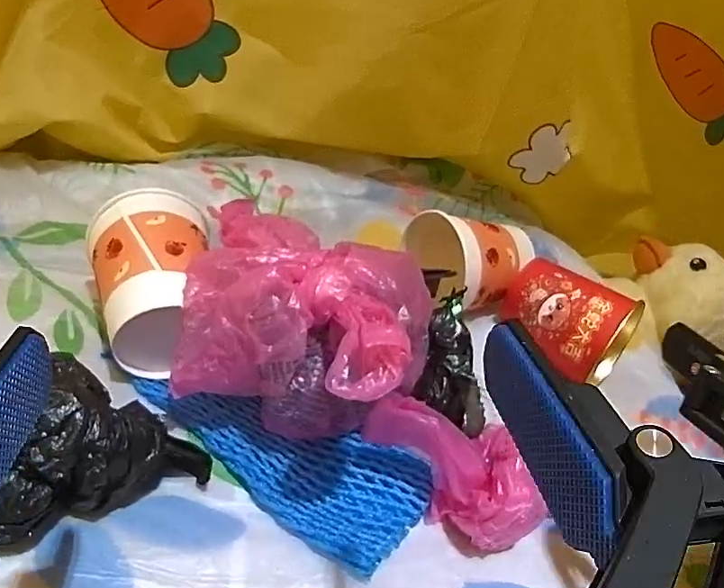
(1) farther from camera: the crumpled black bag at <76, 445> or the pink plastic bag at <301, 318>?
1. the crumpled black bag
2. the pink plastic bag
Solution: 2
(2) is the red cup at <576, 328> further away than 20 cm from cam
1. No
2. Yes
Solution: 2
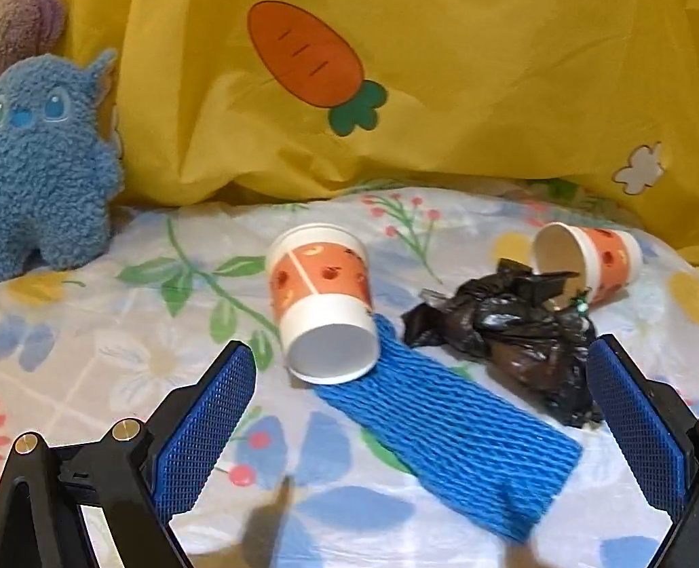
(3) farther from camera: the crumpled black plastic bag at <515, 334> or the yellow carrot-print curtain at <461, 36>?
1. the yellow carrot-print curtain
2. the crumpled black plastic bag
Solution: 1
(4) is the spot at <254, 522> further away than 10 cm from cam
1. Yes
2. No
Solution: 1
